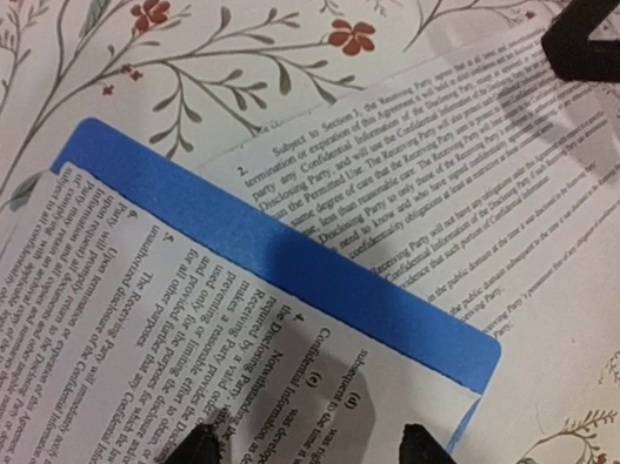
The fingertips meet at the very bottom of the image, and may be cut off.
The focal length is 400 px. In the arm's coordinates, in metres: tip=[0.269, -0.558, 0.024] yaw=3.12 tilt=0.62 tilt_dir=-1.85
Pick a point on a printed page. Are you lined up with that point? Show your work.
Printed page: at (472, 177)
Spot straight below the gripper: (299, 427)
Gap right in the picture ≈ 0.062 m
Gap up in the picture ≈ 0.081 m
Picture right, in the arm's axes = (cos(yaw), sin(yaw)) = (cos(3.12), sin(3.12)) = (-1.000, 0.022)
Picture up, in the arm's axes = (-sin(yaw), cos(yaw)) = (-0.022, -1.000)
Move = gap right × picture right + gap up × picture up = 0.062 × (-1.000, 0.022) + 0.081 × (-0.022, -1.000) = (-0.064, -0.080) m
New position = tip + move = (0.269, -0.558) + (-0.064, -0.080) = (0.205, -0.638) m
Distance to move = √((-0.064)² + (-0.080)²) = 0.102 m
Lined up (within 0.02 m)? 0.102 ≥ 0.02, so no
